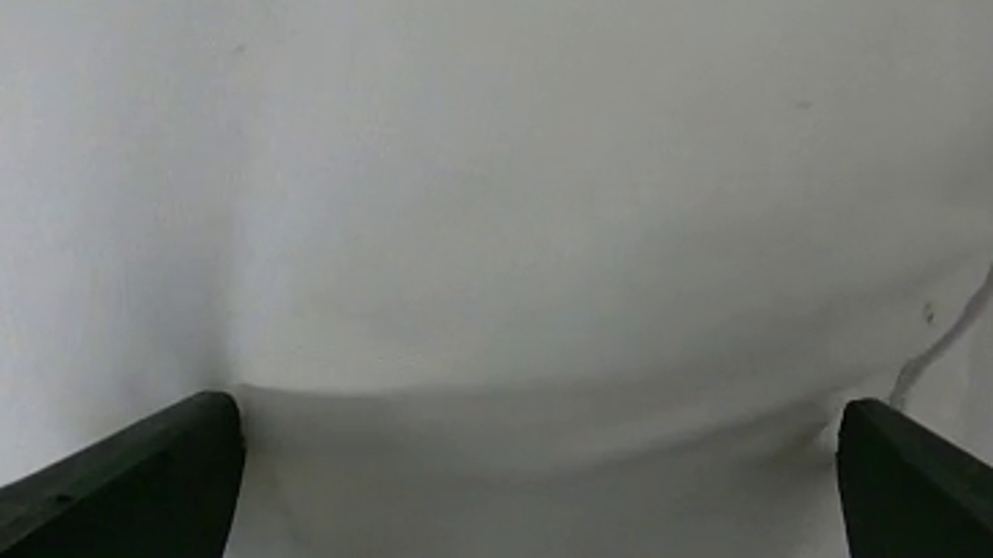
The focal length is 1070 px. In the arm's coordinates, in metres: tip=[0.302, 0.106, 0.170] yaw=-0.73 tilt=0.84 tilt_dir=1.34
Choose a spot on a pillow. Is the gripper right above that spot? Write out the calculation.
Pillow: pixel (553, 44)
Where the gripper would land: (539, 419)
Gap right in the picture ≈ 0.000 m
Gap up in the picture ≈ 0.051 m
Picture right, in the arm's axes = (cos(yaw), sin(yaw)) = (cos(-0.73), sin(-0.73)) = (0.745, -0.667)
Picture up, in the arm's axes = (-sin(yaw), cos(yaw)) = (0.667, 0.745)
Move = gap right × picture right + gap up × picture up = 0.000 × (0.745, -0.667) + 0.051 × (0.667, 0.745) = (0.034, 0.038) m
New position = tip + move = (0.302, 0.106) + (0.034, 0.038) = (0.336, 0.144) m
Distance to move = √(0.034² + 0.038²) = 0.051 m
Lined up (within 0.02 m)? 0.051 ≥ 0.02, so no
